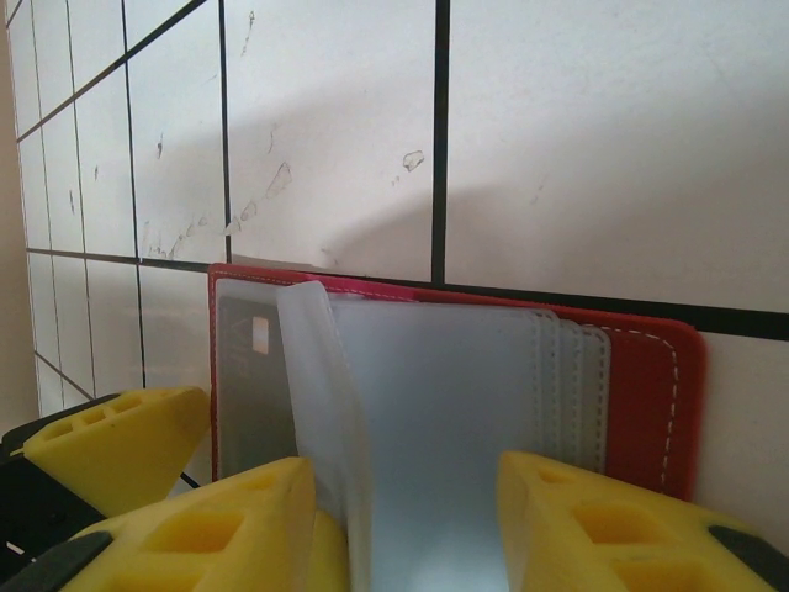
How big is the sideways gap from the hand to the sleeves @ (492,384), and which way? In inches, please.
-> 0.7 in to the right.
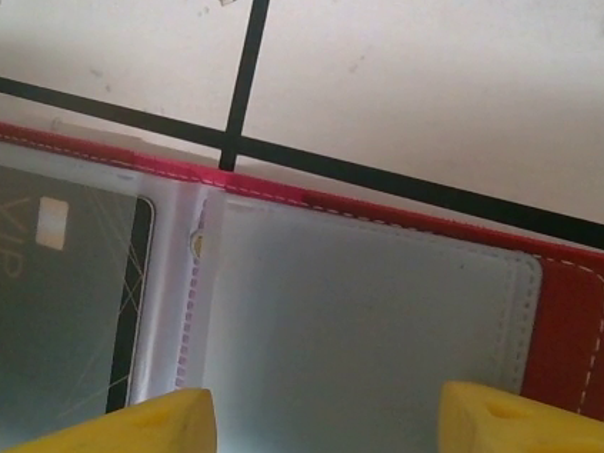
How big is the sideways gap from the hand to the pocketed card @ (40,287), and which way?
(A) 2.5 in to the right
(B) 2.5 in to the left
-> (B) 2.5 in to the left
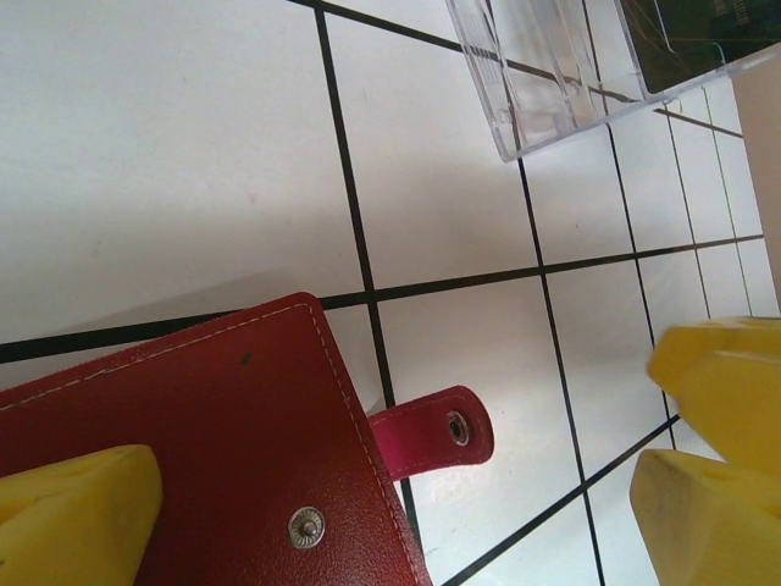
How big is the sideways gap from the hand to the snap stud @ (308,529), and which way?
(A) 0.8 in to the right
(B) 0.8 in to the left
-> (B) 0.8 in to the left
